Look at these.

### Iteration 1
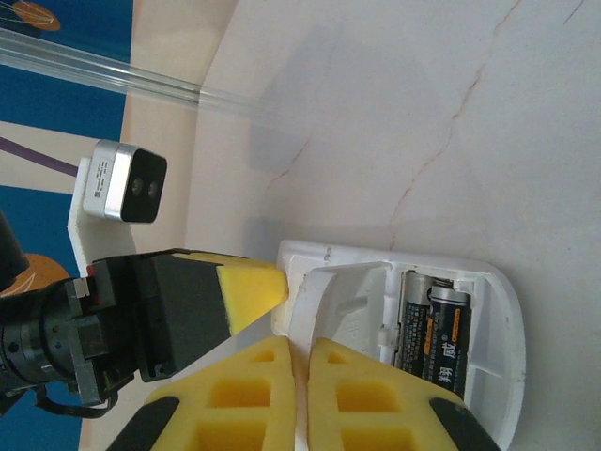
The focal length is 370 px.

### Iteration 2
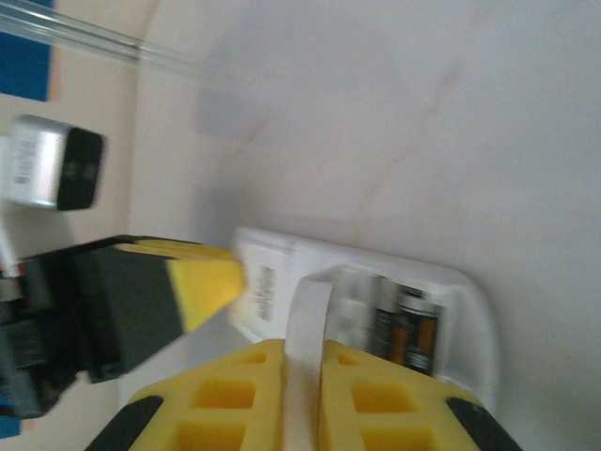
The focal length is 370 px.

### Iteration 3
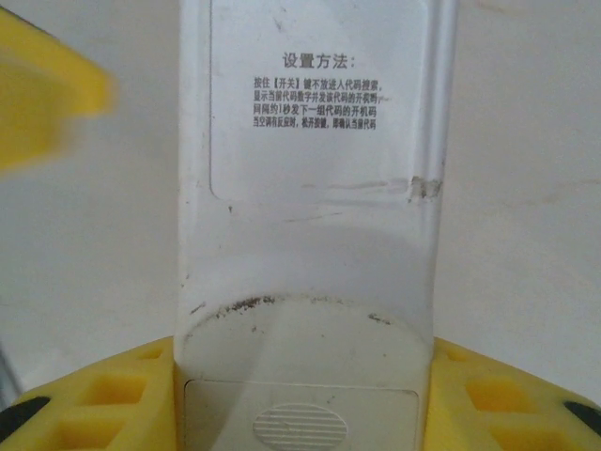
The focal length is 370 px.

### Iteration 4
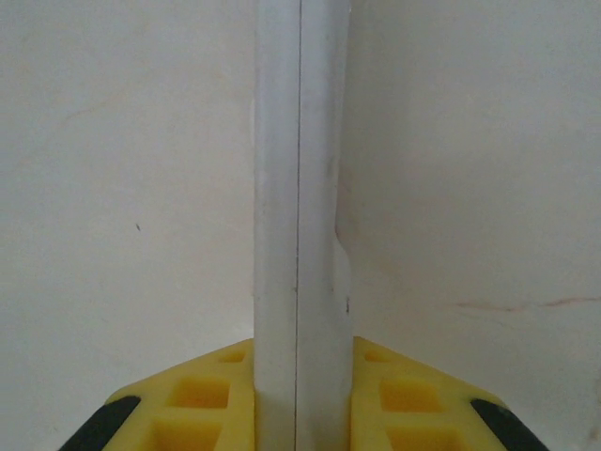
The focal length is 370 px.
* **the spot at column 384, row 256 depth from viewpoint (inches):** 4.3
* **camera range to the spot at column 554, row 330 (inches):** 3.7
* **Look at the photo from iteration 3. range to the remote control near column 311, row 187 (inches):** 2.8
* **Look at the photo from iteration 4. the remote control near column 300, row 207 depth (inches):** 2.6
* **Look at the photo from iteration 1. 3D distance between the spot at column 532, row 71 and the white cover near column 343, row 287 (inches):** 3.1
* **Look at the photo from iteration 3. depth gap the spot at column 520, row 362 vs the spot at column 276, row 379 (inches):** 4.2
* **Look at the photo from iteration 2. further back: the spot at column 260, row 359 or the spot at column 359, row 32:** spot at column 359, row 32
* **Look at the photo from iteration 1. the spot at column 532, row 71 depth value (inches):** 4.0
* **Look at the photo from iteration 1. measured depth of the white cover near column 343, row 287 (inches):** 4.2
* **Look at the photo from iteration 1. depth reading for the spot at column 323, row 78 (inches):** 8.8
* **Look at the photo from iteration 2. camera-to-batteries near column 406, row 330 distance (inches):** 4.0
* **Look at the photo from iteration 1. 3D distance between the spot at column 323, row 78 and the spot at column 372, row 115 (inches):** 2.7
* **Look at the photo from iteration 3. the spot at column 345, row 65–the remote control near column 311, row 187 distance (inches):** 0.9
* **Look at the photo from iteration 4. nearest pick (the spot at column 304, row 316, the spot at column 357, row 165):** spot at column 304, row 316
